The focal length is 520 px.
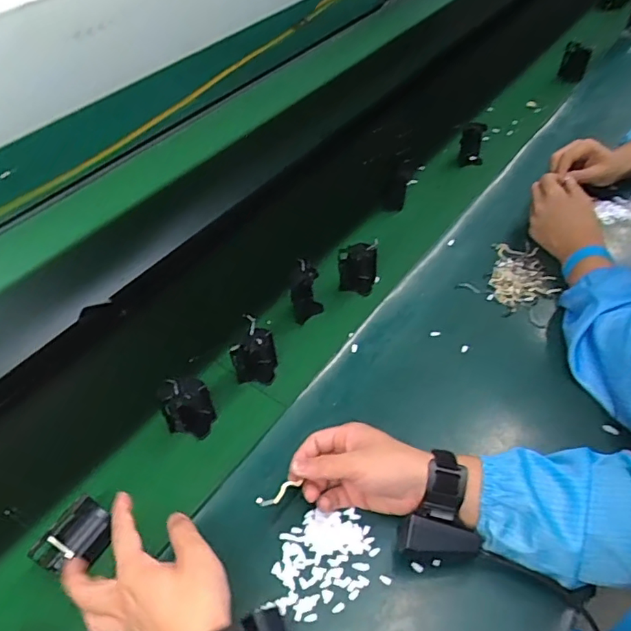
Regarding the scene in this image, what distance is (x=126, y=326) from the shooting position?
76.6 cm

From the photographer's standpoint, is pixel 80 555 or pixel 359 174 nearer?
pixel 80 555

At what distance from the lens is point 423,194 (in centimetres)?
87.8

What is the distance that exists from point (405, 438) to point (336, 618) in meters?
0.202

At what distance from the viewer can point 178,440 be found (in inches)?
24.06

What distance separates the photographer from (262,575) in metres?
0.497

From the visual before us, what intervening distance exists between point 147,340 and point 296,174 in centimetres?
37.4

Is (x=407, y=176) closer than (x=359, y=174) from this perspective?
Yes

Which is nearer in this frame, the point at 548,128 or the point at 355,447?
the point at 355,447

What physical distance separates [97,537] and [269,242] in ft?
1.794

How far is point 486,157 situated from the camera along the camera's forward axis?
929mm

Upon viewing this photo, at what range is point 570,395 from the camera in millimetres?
613

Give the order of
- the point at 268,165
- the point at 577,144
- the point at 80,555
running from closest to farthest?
1. the point at 80,555
2. the point at 577,144
3. the point at 268,165

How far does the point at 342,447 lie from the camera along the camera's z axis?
0.527 m

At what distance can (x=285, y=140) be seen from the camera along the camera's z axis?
107.8 cm

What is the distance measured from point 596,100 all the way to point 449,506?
2.787ft

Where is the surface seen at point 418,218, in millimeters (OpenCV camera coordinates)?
(170, -159, 861)

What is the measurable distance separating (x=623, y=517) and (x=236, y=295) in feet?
1.964

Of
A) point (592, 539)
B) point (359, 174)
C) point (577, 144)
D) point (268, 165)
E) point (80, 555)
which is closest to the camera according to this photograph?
point (592, 539)

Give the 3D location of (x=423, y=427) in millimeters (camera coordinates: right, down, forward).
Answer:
(126, 130, 606)

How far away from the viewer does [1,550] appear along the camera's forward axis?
2.170 ft

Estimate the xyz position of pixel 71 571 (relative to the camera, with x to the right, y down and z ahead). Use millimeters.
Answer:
(-214, 224, 457)

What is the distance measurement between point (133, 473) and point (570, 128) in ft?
2.927
